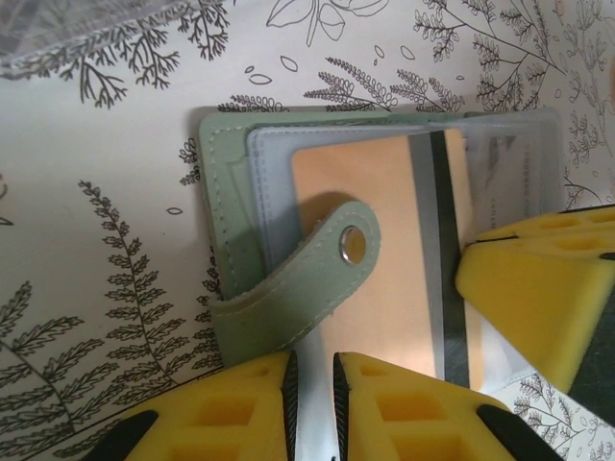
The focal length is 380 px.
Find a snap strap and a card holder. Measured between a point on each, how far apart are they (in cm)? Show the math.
Snap strap: pixel (327, 259), depth ≈ 9.1 cm
Card holder: pixel (223, 212), depth ≈ 8.7 cm
Difference in the image plane ≈ 2.7 cm
Depth difference = 9.1 − 8.7 = 0.4 cm
Total distance = √(difference in the image plane² + depth difference²) = √(2.7² + 0.4²) = 2.7 cm
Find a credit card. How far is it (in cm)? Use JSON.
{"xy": [384, 192], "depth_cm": 10.8}
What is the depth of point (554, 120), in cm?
18.3
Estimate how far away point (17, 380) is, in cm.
6.9
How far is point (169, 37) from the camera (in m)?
0.082
